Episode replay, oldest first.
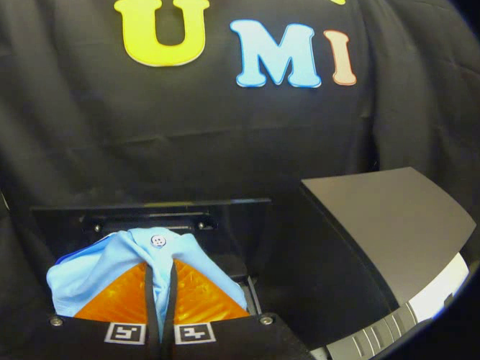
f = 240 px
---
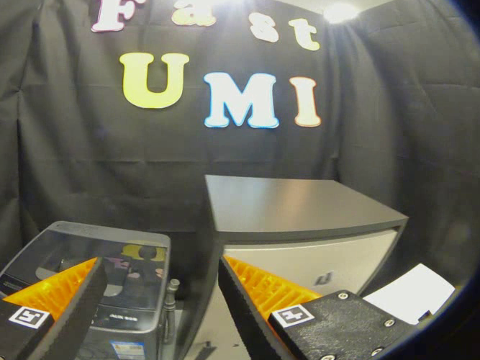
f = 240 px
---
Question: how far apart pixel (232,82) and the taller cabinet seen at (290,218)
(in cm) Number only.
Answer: 92

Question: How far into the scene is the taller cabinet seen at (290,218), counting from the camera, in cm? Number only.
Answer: 40

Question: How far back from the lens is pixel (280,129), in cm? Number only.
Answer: 117

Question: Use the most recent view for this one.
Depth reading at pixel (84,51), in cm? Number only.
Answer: 73

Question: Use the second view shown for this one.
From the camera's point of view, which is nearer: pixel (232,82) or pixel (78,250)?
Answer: pixel (78,250)

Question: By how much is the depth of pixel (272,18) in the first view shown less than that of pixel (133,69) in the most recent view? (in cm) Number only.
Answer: 17

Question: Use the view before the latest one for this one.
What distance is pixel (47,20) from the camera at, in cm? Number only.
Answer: 35

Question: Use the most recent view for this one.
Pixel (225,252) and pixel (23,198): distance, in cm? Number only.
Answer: 99

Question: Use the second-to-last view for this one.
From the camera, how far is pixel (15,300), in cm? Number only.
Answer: 41

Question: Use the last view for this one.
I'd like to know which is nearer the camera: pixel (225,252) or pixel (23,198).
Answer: pixel (225,252)

